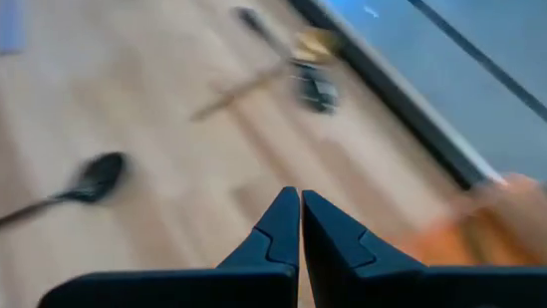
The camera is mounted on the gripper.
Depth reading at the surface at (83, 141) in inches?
11.6 inches
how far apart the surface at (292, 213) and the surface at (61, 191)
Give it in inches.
10.4 inches
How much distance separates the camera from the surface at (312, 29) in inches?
14.0 inches
